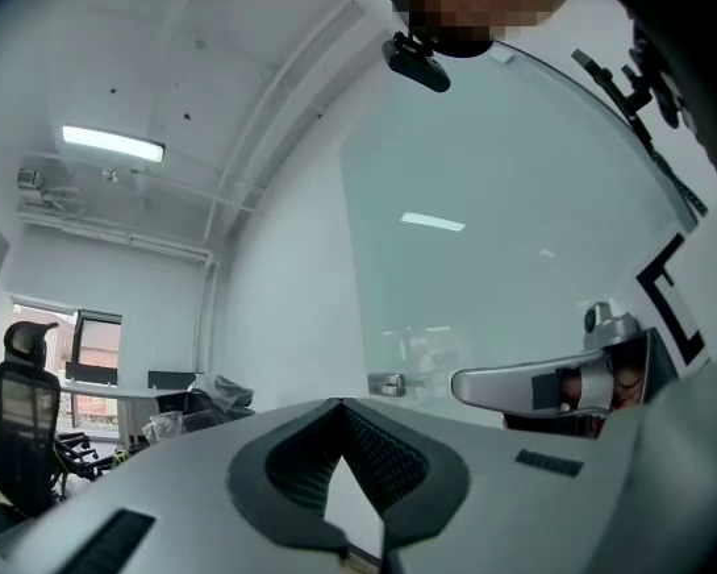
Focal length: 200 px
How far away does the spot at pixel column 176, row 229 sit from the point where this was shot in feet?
8.7 feet

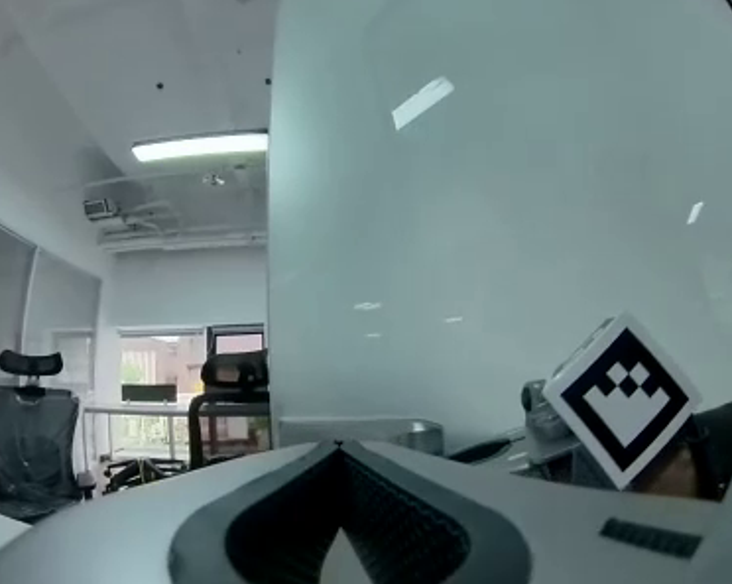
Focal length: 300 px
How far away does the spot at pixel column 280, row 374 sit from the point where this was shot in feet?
1.2 feet

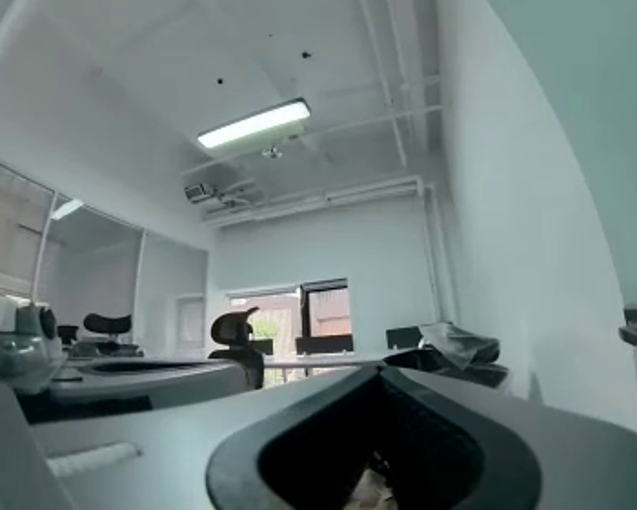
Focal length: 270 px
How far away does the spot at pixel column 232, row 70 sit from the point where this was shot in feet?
9.2 feet

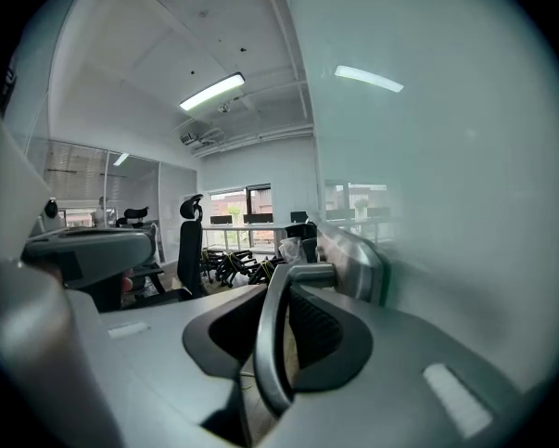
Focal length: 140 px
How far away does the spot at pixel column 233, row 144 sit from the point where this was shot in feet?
11.1 feet

